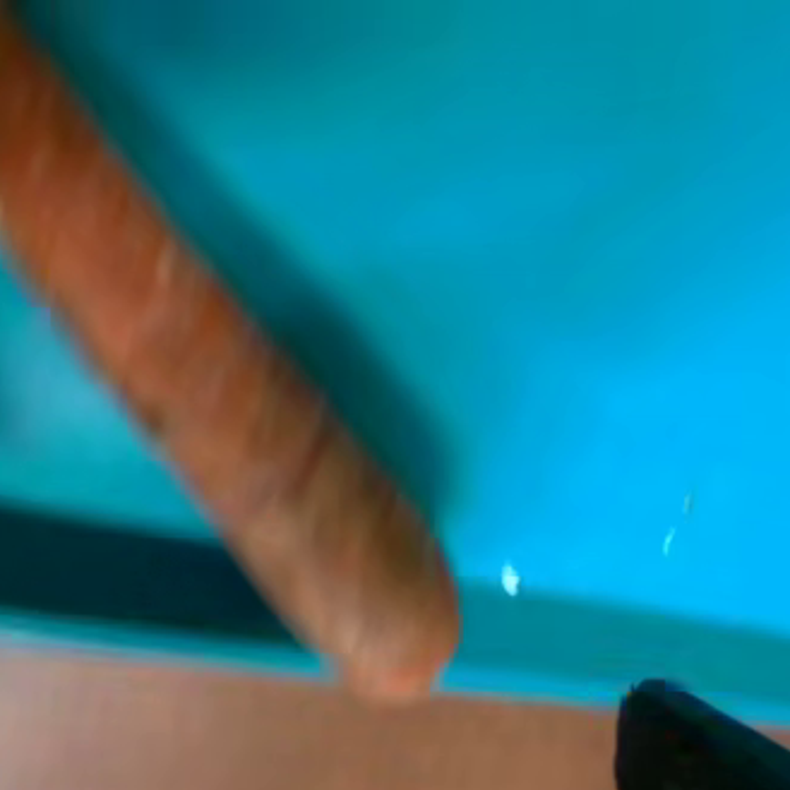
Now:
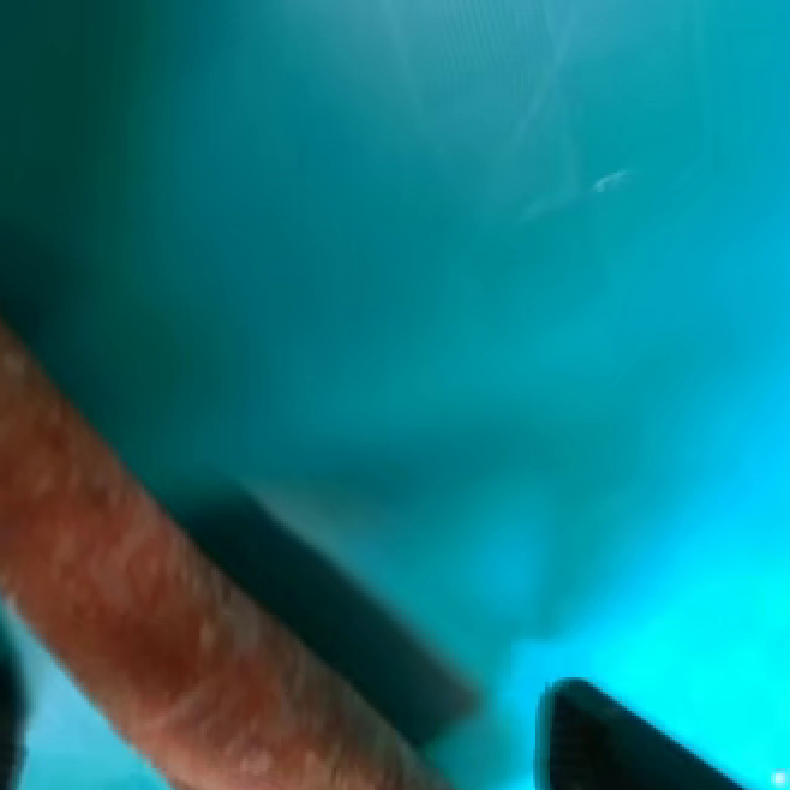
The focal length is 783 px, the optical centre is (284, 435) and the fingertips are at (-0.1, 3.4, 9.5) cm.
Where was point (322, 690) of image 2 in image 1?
[266, 341]
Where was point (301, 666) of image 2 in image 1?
[247, 318]
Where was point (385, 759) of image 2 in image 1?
[321, 415]
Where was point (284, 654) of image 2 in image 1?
[232, 305]
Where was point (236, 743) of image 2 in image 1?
[193, 362]
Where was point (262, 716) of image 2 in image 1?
[212, 345]
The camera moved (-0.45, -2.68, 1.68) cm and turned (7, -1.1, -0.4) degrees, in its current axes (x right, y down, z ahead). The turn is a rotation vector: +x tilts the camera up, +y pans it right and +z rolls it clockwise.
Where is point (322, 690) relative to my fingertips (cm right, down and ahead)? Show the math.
Match in image 1: (266, 341)
Lens distortion: small
Without the rotation = (266, 341) rotated by (-7, 1.1, 0.4) degrees = (281, 437)
Shift in y = 437 - 690 = -253 px
Pixels from centre = 437 - 435 = 2 px
Depth = (focal length · move down - pixels from centre · move ahead) / shift = (783 · (-2.68) - 2 · 1.68) / (-253) = (-2098.44 - 3.36) / (-253) = -2101.8 / (-253) = 8.3 cm
Right of the camera = (x - centre x) · depth / focal length = (322 - 284) · 8.3 / 783 = 0.4 cm
Down from the camera = (y - centre y) · depth / focal length = (690 - 435) · 8.3 / 783 = 2.7 cm
Offset = (right, down, depth) - fingertips = (0.4, 2.7, 8.3) - (-0.1, 3.4, 9.5) = (0.5, -0.7, -1.2) cm
Is that point where the fingertips would close? maybe
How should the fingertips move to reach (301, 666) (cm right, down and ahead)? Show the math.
Match in image 1: (247, 318)
Lens distortion: small
Without the rotation = (247, 318) rotated by (-7, 1.1, 0.4) degrees = (263, 414)
Shift in y = 414 - 666 = -252 px
Pixels from centre = 414 - 435 = -21 px
Depth = (focal length · move down - pixels from centre · move ahead) / shift = (783 · (-2.68) - (-21) · 1.68) / (-252) = (-2098.44 - (-35.28)) / (-252) = -2063.16 / (-252) = 8.2 cm
Right of the camera = (x - centre x) · depth / focal length = (301 - 284) · 8.2 / 783 = 0.2 cm
Down from the camera = (y - centre y) · depth / focal length = (666 - 435) · 8.2 / 783 = 2.4 cm
Offset = (right, down, depth) - fingertips = (0.2, 2.4, 8.2) - (-0.1, 3.4, 9.5) = (0.3, -1.0, -1.3) cm
Is that point where the fingertips would close? maybe
